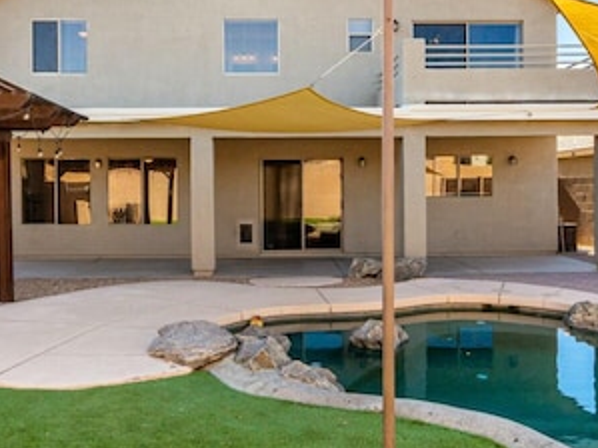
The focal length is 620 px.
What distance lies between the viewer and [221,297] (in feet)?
28.6

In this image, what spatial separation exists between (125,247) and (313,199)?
423cm

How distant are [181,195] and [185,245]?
1096 mm

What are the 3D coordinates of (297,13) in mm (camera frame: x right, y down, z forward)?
(-48, -4368, 12568)

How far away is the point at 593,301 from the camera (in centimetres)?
822

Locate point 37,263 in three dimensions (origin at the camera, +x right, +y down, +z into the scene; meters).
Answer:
(-5.44, 0.80, 12.66)

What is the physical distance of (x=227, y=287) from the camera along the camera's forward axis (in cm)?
959

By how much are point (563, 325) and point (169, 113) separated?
7.12 m

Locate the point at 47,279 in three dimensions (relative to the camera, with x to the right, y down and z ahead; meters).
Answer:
(-4.35, 0.94, 10.54)

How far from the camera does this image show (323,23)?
12639 mm

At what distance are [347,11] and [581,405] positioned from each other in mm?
9399

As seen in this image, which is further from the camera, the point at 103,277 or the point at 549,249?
the point at 549,249

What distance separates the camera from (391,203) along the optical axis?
2.77 m

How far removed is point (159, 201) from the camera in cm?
1342

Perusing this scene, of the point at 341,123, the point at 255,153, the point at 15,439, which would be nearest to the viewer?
the point at 15,439

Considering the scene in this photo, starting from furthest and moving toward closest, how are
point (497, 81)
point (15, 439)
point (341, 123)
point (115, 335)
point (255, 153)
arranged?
point (255, 153) > point (497, 81) > point (341, 123) > point (115, 335) > point (15, 439)

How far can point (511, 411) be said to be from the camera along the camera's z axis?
541 centimetres

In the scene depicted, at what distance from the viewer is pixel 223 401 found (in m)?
4.66

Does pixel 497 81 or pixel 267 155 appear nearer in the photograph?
pixel 497 81

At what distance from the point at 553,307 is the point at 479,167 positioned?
19.2 feet

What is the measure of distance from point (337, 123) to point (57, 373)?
5.77 meters

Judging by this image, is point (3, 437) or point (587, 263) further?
point (587, 263)

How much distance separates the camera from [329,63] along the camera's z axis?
12.7 meters
